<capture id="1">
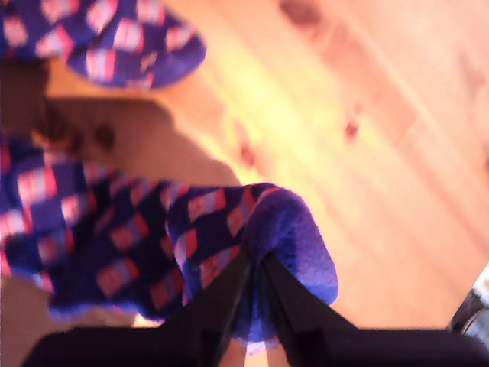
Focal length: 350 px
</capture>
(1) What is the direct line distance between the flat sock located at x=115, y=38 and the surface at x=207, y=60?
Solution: 3.0 inches
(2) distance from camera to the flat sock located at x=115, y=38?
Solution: 8.6 inches
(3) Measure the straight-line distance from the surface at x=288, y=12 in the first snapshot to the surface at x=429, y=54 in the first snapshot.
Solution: 6.0 inches
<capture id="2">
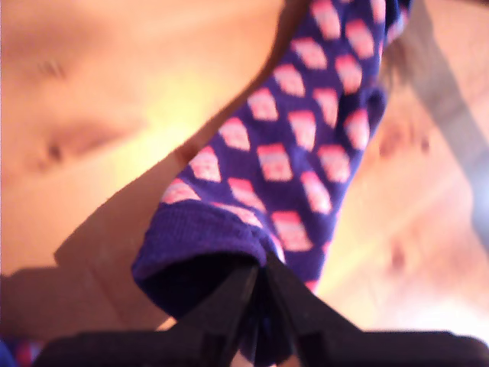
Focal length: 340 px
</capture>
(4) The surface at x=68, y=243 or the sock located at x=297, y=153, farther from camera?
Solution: the sock located at x=297, y=153
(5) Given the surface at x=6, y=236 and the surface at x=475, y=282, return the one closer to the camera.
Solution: the surface at x=6, y=236
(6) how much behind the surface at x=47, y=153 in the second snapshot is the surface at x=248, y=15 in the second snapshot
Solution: 2.2 inches
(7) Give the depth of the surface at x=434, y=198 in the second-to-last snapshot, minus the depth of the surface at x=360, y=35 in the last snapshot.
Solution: 4.3 inches
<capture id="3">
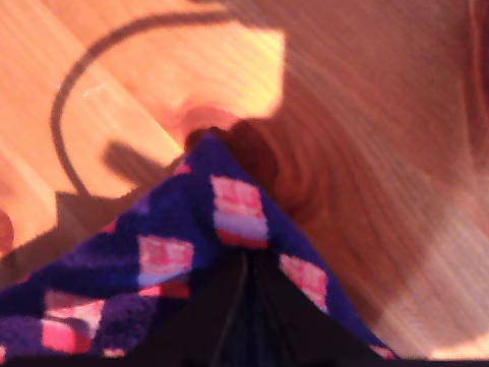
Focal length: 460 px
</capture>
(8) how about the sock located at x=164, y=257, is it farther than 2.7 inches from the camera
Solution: yes
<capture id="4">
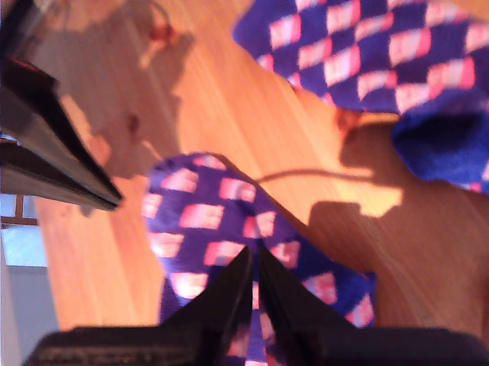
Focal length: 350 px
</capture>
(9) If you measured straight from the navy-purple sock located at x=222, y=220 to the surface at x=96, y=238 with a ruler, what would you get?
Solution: 5.6 inches
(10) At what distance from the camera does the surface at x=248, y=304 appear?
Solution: 4.3 inches
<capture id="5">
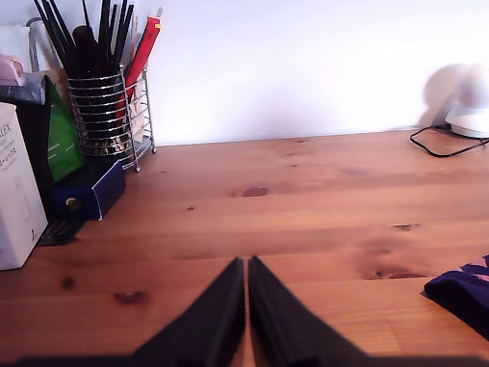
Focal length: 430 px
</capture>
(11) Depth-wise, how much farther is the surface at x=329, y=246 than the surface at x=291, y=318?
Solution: 13.8 inches
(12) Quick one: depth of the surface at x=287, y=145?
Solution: 29.4 inches
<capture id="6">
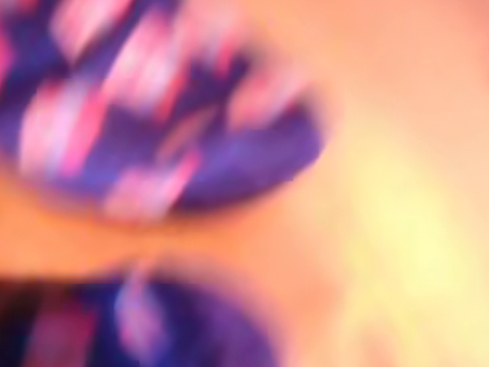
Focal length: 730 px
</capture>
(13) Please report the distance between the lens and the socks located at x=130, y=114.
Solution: 7.0 inches
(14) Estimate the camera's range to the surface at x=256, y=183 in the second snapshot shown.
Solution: 7.8 inches
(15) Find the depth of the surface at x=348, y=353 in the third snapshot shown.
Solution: 3.2 inches
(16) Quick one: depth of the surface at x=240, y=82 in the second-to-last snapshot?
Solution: 29.1 inches
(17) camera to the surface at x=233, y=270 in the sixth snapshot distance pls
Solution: 8.1 inches
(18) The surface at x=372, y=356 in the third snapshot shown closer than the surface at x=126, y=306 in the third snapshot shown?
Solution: yes
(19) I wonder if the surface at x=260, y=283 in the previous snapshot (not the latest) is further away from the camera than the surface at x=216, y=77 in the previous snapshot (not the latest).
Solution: no
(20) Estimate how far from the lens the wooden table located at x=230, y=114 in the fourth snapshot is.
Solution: 10.3 inches
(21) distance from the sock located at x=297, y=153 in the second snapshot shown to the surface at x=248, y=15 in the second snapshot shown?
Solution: 3.8 inches
